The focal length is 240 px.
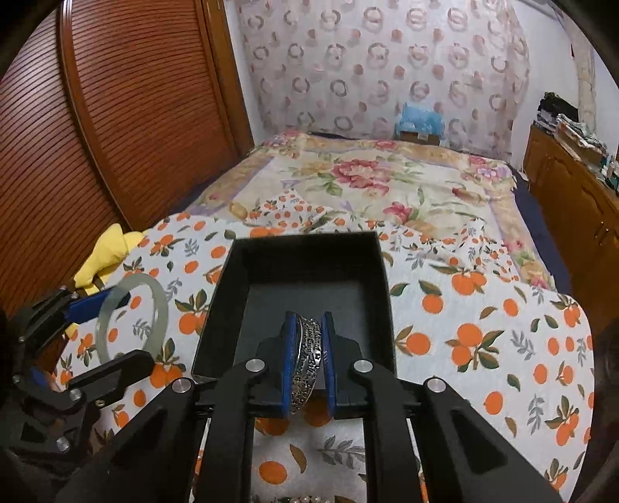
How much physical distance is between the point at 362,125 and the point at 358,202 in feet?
4.307

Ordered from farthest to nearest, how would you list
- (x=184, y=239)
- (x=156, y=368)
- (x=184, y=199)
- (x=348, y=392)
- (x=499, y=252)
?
1. (x=184, y=199)
2. (x=499, y=252)
3. (x=184, y=239)
4. (x=156, y=368)
5. (x=348, y=392)

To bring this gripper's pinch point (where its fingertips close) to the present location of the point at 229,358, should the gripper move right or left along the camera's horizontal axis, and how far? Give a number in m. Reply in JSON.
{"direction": "left", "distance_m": 0.063}

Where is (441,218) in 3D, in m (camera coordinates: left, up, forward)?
(-0.431, 0.137, 0.678)

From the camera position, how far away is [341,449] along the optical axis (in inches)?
5.20

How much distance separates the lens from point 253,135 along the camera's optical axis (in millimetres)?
2039

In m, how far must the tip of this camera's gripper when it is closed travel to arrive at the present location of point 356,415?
0.067

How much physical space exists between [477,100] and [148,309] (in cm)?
210.4

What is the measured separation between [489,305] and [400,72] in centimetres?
186.3

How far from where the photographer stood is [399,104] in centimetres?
145.4

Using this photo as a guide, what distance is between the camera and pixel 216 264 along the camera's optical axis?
0.898 feet

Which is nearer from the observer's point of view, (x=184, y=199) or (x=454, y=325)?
(x=454, y=325)

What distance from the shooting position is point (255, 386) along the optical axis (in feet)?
0.233

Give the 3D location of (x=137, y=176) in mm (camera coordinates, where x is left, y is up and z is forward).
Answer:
(635, 315, 680)

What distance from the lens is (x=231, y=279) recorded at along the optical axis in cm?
19.2

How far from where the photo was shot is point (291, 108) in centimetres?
176.8

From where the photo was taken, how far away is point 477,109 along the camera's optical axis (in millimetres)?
1167

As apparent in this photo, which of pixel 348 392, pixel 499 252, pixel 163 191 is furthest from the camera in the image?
pixel 163 191

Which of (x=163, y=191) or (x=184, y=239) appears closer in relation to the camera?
(x=184, y=239)

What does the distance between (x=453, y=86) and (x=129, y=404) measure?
215.1 cm

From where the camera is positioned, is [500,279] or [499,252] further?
[499,252]

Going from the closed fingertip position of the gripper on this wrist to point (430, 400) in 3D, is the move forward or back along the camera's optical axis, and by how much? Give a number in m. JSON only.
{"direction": "back", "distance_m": 0.070}

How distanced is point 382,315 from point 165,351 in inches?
8.31

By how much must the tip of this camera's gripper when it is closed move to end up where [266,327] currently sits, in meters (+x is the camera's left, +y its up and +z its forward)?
(0.036, -0.020, 0.068)

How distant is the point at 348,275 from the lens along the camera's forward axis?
0.718 feet

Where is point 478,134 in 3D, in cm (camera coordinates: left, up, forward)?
(-131.2, 97.7, 129.1)

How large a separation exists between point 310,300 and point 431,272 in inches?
4.96
